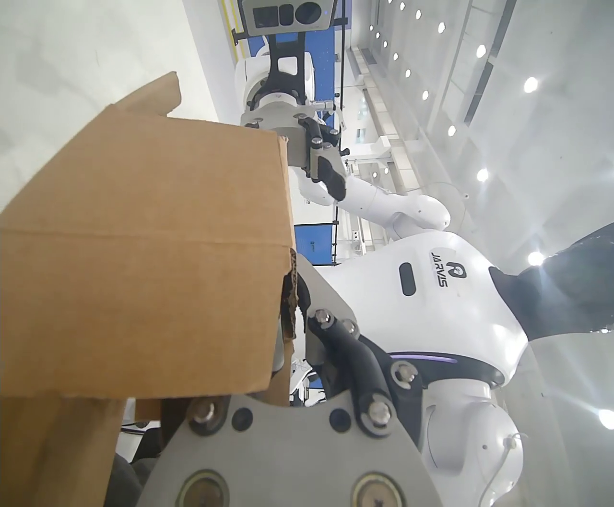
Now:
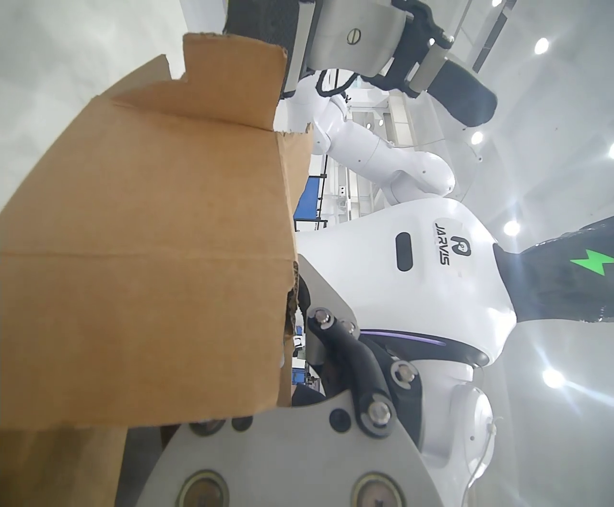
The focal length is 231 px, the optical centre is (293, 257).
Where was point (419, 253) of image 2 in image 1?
[419, 279]
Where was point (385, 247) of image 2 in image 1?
[390, 276]
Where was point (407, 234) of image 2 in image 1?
[409, 264]
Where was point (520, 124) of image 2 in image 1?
[523, 158]
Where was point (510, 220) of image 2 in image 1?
[533, 250]
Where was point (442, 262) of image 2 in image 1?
[441, 285]
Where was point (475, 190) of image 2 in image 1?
[489, 224]
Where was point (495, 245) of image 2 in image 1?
[492, 268]
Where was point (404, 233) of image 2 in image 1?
[405, 263]
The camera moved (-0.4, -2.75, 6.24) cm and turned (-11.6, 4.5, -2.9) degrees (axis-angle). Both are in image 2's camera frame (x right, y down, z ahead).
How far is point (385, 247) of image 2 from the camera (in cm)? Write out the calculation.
Same point in image 1: (390, 276)
Lens distortion: small
Corrected for the turn = (390, 276) rotated by (11.6, -4.5, 2.9) degrees = (370, 234)
Shift in x = 370 − 385 = -15 px
Pixels from centre = 370 − 293 = 77 px
Depth = (focal length × move right − pixels from centre × move ahead) / shift = (231 × (-0.4) − 77 × 6.24) / (-15) = (-92.4 − 480.48) / (-15) = -572.88 / (-15) = 38.2 cm
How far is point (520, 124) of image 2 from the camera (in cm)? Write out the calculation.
Same point in image 1: (523, 158)
Lens distortion: too large to triangulate
Depth ≈ 320.4 cm
